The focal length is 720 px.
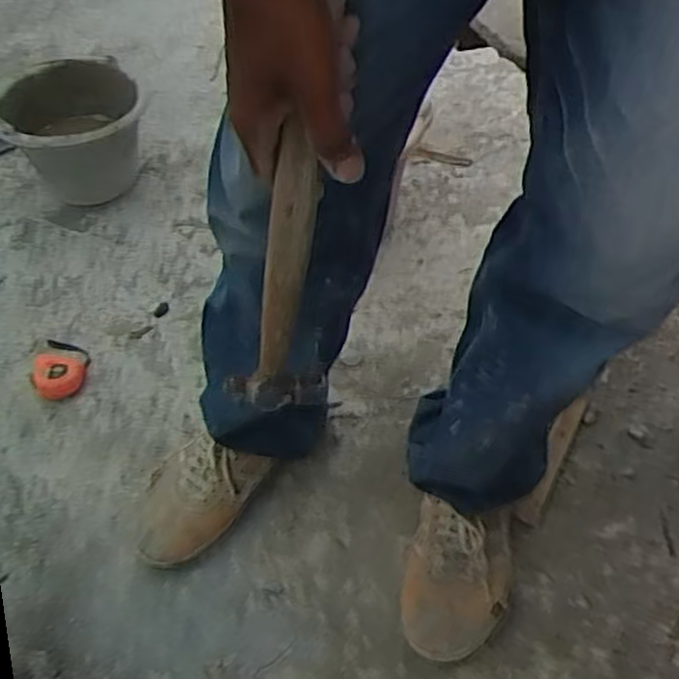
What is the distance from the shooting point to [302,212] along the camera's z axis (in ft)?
1.614

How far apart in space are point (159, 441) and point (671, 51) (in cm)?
66.8

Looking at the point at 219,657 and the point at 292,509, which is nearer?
the point at 219,657

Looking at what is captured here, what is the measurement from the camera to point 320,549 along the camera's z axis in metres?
0.779

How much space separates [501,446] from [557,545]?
0.817ft

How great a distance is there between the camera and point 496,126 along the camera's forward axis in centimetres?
144.3

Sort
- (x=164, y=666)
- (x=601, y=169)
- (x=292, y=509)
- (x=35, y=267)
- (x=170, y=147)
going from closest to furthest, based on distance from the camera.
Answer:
(x=601, y=169) → (x=164, y=666) → (x=292, y=509) → (x=35, y=267) → (x=170, y=147)

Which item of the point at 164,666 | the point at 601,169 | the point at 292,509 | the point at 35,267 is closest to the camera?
the point at 601,169

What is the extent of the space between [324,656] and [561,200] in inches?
19.43

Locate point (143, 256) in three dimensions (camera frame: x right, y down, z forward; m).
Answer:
(-0.302, -0.128, 1.105)

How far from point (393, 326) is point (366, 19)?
61.7 cm

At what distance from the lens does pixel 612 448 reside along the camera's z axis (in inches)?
34.64

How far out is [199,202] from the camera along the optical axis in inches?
49.81

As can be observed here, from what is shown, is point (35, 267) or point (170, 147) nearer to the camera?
point (35, 267)

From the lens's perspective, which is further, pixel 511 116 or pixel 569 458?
pixel 511 116

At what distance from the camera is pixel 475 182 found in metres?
1.297

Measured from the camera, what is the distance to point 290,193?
487mm

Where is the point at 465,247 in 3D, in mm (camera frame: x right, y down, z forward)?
(201, -147, 1148)

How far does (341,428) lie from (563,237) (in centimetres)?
47.9

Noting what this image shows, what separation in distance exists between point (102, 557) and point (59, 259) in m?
0.498

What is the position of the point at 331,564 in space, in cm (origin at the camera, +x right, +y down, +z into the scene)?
(-0.9, 24.0, 76.5)

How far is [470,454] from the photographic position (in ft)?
2.041

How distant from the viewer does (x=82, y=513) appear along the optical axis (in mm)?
767
